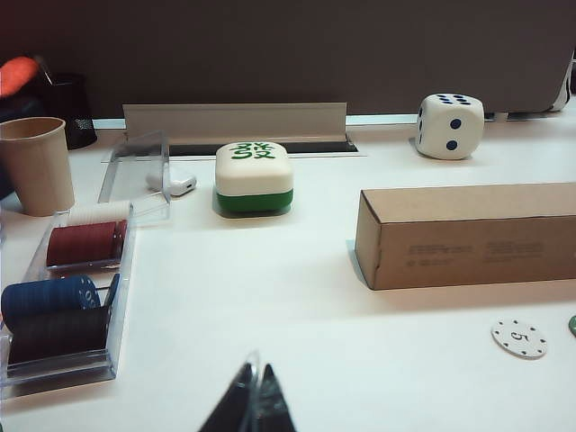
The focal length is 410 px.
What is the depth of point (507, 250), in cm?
34.9
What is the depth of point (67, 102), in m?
0.609
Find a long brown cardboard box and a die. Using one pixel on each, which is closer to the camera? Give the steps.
Long brown cardboard box: pixel (499, 233), depth: about 34.0 cm
Die: pixel (451, 119), depth: about 58.8 cm
Depths: 34.0 < 58.8
Answer: long brown cardboard box
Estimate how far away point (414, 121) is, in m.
0.774
